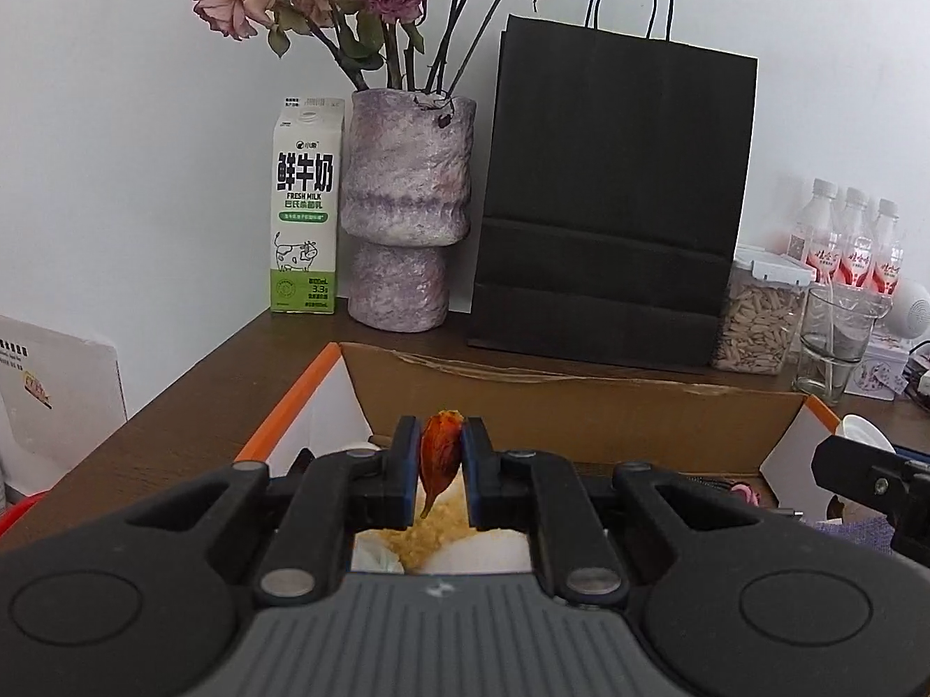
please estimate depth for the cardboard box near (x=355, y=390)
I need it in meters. approximately 0.332 m
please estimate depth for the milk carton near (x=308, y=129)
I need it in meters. approximately 0.508 m
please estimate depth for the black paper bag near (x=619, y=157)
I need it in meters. approximately 0.463 m
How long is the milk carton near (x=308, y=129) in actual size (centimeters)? approximately 23.4 cm
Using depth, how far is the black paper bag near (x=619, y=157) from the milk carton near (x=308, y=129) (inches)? approximately 12.3 in
